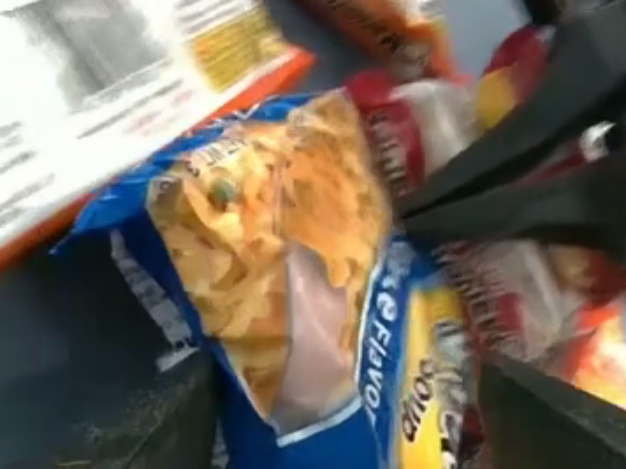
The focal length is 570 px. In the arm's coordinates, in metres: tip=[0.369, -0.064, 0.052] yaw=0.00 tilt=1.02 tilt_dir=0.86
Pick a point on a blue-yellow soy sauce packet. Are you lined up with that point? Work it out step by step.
Blue-yellow soy sauce packet: at (294, 288)
Where the gripper would land if lowered vertically: (341, 376)
Gap right in the picture ≈ -0.011 m
Gap up in the picture ≈ 0.016 m
Picture right, in the arm's axes = (cos(yaw), sin(yaw)) = (cos(0.00), sin(0.00)) = (1.000, 0.000)
Picture up, in the arm's axes = (-sin(yaw), cos(yaw)) = (0.000, 1.000)
Move = gap right × picture right + gap up × picture up = -0.011 × (1.000, 0.000) + 0.016 × (0.000, 1.000) = (-0.011, 0.016) m
New position = tip + move = (0.369, -0.064) + (-0.011, 0.016) = (0.358, -0.048) m
Distance to move = √((-0.011)² + 0.016²) = 0.019 m
Lined up (within 0.02 m)? 0.019 < 0.02, so yes
